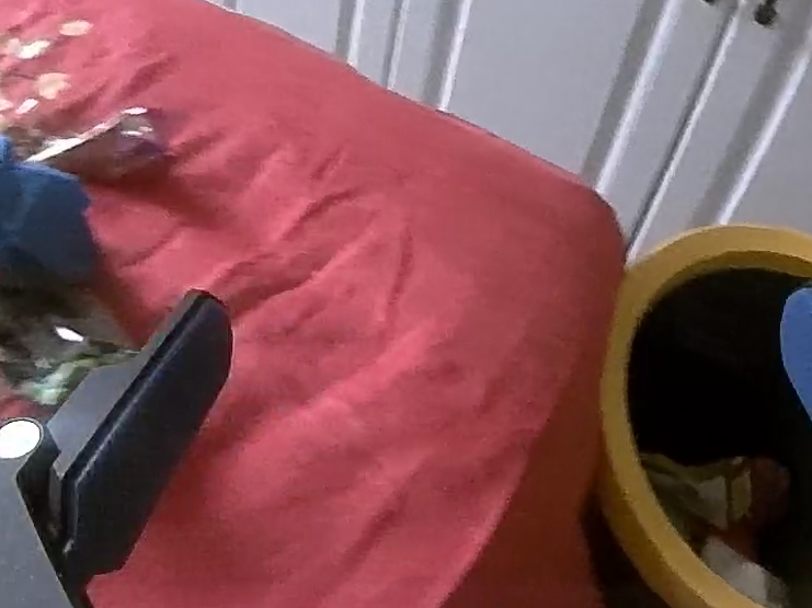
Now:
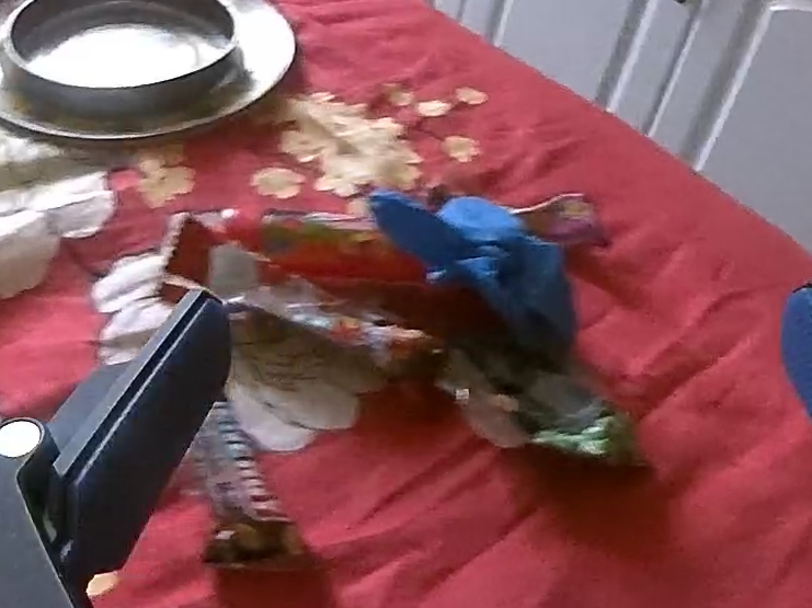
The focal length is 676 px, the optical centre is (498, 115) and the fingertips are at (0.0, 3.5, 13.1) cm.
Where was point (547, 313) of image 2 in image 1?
[31, 249]
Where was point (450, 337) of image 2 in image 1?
out of view
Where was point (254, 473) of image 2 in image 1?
out of view
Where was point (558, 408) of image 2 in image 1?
[36, 353]
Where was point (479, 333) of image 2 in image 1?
out of view
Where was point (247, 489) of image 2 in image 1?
out of view
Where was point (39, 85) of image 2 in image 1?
out of view
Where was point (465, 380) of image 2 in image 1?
out of view
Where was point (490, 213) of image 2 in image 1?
out of view
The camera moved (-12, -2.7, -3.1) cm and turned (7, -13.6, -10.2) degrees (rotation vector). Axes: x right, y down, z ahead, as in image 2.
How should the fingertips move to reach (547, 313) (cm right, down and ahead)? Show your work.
In image 1: (31, 249)
Lens distortion: too large to triangulate
Depth by eye ≈ 21.6 cm
Right of the camera ≈ 1.6 cm
Down from the camera ≈ 6.5 cm
Offset = (right, down, depth) - fingertips = (1.6, 6.5, 21.6) - (0.0, 3.5, 13.1) = (1.6, 3.0, 8.5) cm
Between the fingers? no
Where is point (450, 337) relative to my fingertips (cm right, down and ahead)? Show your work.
In image 1: out of view, so can't triangulate
Depth by eye ≈ 22.1 cm
Right of the camera ≈ -1.6 cm
Down from the camera ≈ 7.6 cm
Offset = (right, down, depth) - fingertips = (-1.6, 7.6, 22.1) - (0.0, 3.5, 13.1) = (-1.6, 4.1, 9.0) cm
Between the fingers? no
